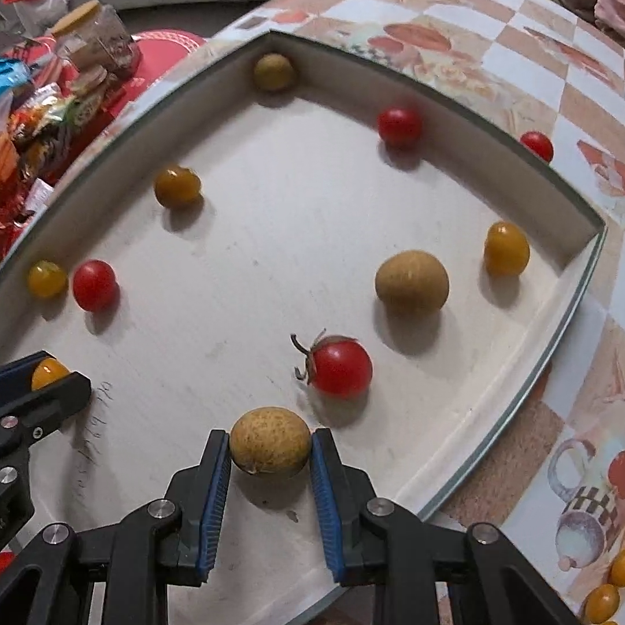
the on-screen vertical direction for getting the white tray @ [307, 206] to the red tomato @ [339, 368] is down
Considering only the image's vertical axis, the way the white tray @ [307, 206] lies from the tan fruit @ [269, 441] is up.
